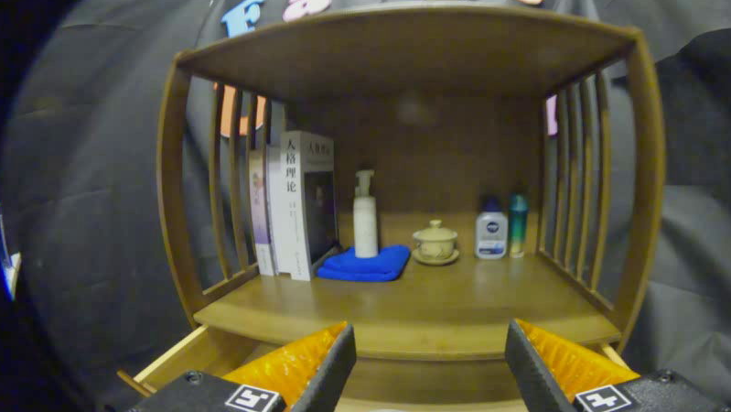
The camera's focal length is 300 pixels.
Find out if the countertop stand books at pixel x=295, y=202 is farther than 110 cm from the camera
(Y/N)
N
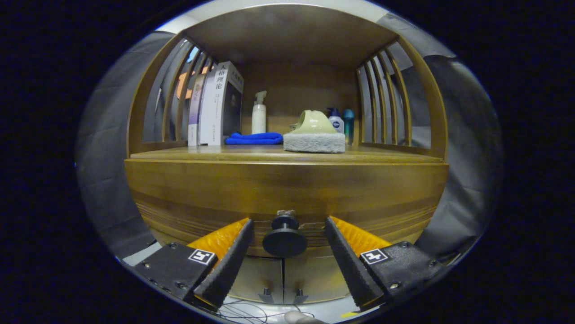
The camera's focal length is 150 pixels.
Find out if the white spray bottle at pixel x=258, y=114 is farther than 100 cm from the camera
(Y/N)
N
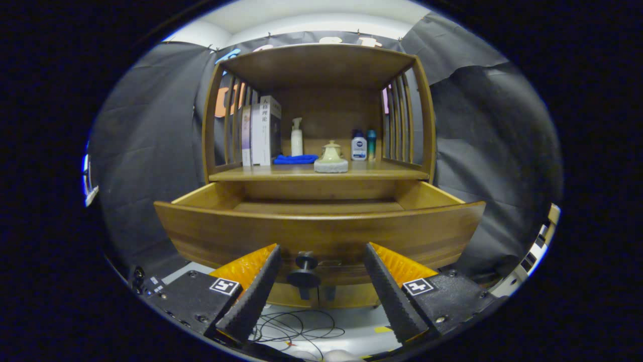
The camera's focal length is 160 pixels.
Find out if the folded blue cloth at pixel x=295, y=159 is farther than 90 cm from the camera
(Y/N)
N
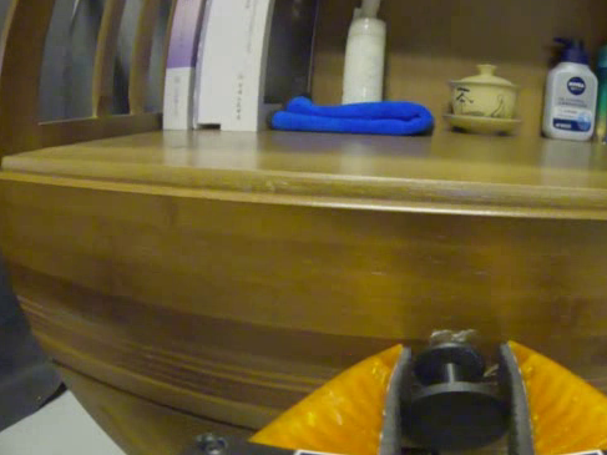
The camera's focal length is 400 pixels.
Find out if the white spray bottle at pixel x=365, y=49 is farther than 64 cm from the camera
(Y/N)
N
